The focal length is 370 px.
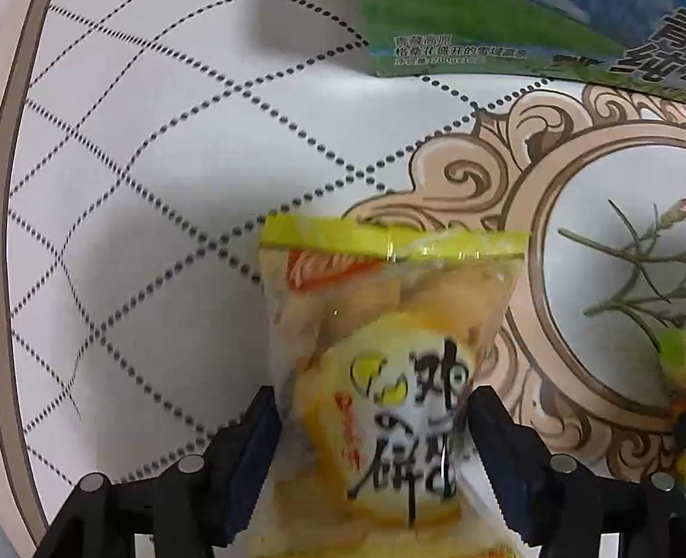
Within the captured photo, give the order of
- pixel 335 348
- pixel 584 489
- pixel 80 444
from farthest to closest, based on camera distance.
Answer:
pixel 80 444 → pixel 335 348 → pixel 584 489

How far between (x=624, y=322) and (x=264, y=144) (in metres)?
0.164

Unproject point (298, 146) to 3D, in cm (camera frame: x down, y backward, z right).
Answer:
(-4.9, -12.9, -1.7)

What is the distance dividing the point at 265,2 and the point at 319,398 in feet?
0.523

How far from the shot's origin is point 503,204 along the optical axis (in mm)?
132

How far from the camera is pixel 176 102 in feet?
0.405

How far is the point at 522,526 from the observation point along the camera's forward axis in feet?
0.203

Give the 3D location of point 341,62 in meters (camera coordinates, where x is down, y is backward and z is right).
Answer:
(-0.089, -0.132, -0.002)

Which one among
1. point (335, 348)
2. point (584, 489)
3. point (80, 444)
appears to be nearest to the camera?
point (584, 489)

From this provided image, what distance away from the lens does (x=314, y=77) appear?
13.1 cm

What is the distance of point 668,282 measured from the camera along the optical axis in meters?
0.123

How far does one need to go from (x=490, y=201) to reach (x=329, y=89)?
7.8 centimetres

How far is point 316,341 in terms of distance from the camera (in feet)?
0.327

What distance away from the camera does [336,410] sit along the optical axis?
0.303ft

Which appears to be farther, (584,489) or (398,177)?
(398,177)

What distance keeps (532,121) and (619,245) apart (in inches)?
2.64

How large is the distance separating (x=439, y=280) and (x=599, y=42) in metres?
0.116

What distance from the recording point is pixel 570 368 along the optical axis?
120 millimetres

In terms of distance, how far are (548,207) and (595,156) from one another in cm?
4.1

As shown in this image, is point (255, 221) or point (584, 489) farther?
point (255, 221)

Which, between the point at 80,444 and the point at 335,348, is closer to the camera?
the point at 335,348

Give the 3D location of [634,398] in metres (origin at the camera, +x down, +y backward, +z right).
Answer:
(0.052, -0.116, 0.127)

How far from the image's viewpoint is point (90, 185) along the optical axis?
0.127 metres
